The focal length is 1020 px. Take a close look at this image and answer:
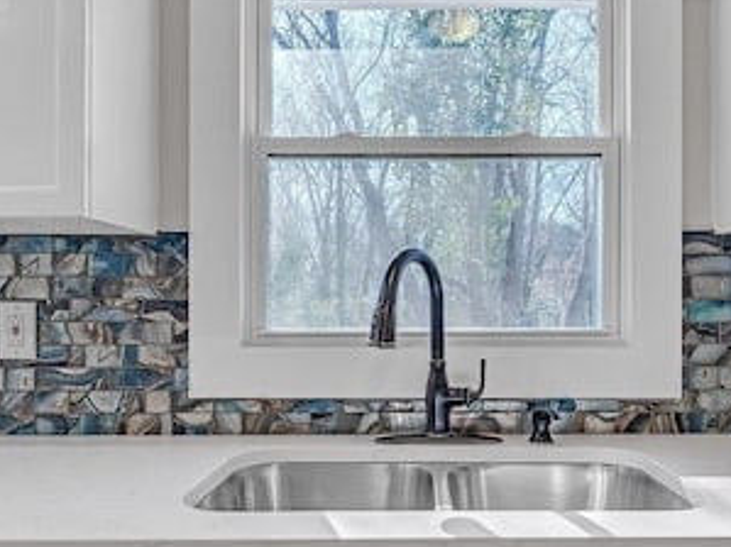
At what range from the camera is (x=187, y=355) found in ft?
6.84

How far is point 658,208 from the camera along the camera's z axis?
6.68 ft

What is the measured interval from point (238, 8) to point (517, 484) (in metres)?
1.09

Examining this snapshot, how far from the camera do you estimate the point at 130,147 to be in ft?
6.36

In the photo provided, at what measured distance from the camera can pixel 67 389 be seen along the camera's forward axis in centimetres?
209

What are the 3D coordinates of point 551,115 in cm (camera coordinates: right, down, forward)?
(39, -33, 214)

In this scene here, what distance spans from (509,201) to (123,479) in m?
0.97

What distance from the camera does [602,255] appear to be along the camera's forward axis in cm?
209

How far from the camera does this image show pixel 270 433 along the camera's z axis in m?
2.08

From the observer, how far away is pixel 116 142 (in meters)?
1.86

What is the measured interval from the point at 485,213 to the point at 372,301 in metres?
0.30

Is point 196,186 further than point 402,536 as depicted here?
Yes

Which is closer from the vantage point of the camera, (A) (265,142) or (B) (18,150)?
(B) (18,150)

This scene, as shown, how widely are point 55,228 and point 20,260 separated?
8.8 inches

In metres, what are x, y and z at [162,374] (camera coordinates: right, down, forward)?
(-0.41, 0.20, 2.09)

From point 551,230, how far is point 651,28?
46 cm

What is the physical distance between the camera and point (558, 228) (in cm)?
213

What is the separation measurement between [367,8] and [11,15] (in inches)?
29.4

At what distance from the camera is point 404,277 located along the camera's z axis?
2114 millimetres

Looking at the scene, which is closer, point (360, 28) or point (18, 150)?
point (18, 150)

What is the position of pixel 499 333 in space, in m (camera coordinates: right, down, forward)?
(0.28, 0.12, 2.10)

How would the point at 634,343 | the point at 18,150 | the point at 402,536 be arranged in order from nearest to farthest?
1. the point at 402,536
2. the point at 18,150
3. the point at 634,343

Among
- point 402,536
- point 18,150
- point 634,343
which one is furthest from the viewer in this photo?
point 634,343
